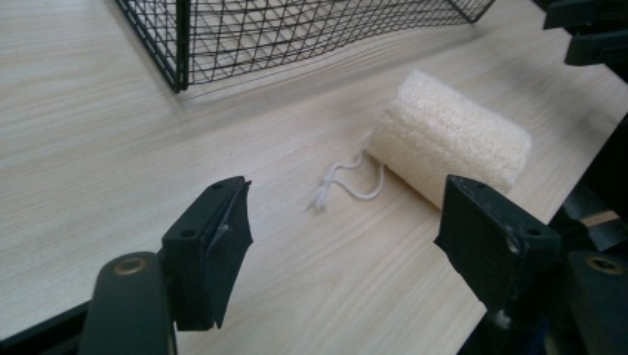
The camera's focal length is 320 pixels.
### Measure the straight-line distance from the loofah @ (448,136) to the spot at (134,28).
20.4 centimeters

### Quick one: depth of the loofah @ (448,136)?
17.3 centimeters

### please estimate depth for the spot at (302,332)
15.3 centimeters

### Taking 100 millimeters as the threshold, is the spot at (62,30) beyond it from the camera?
yes

